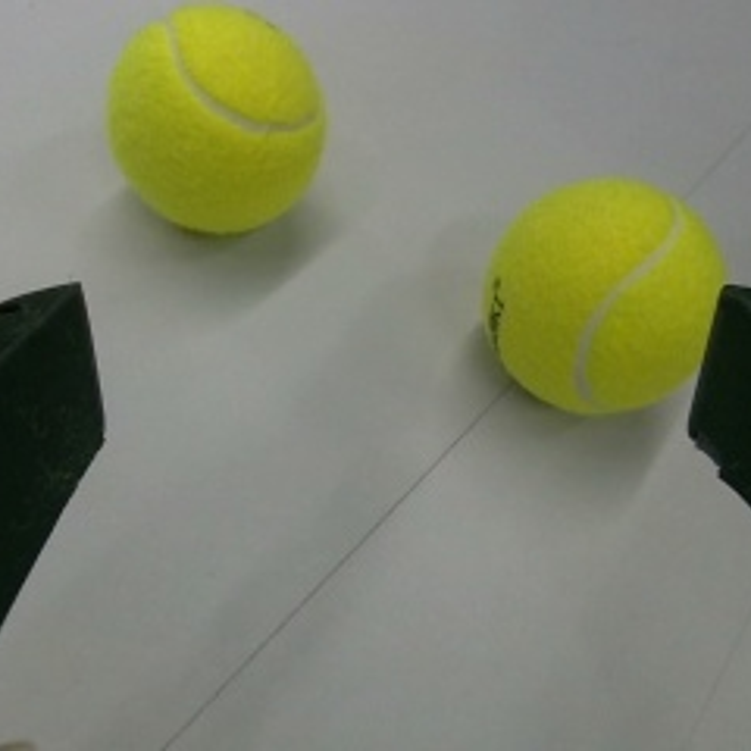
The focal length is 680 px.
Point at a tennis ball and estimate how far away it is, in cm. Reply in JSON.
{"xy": [217, 111], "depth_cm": 18.1}
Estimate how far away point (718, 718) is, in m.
0.171
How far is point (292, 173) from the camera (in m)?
0.199
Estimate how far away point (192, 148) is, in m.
0.184
